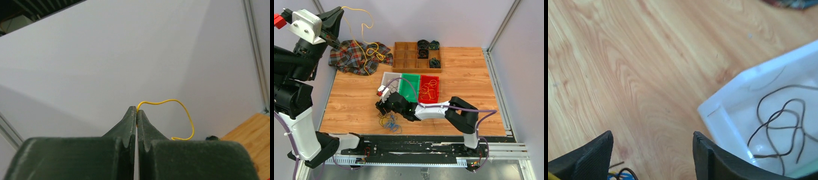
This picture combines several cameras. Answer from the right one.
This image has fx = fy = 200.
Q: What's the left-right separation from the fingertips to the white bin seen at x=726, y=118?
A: For the fingers to line up with the white bin seen at x=726, y=118, the hand should shift 7.4 cm right.
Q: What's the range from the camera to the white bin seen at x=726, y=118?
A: The camera sees the white bin seen at x=726, y=118 at a depth of 20.8 cm.
